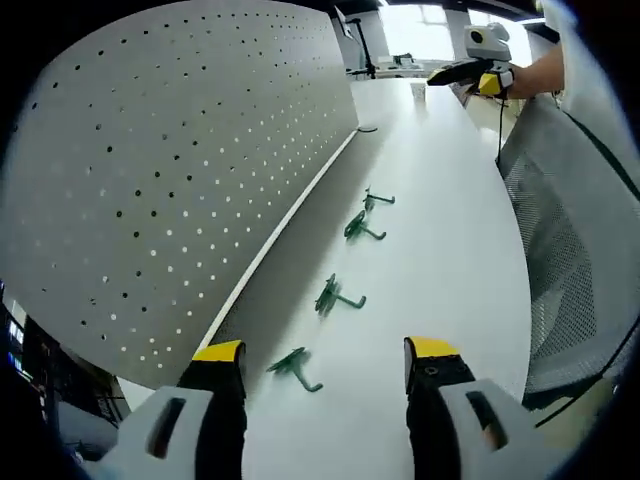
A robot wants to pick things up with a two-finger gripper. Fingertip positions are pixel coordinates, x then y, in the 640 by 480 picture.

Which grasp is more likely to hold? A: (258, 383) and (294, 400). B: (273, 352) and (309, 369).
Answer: B

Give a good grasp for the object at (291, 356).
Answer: [[282, 351], [295, 372]]

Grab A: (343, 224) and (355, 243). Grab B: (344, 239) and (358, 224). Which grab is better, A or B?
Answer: A

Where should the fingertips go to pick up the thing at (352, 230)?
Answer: [[333, 249], [375, 208]]

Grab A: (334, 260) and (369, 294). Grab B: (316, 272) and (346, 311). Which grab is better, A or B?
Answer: B

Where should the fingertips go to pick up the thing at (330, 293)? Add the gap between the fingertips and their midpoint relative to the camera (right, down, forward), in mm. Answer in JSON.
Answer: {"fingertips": [[320, 279], [335, 312]], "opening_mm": 45, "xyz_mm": [5, 54, 221]}

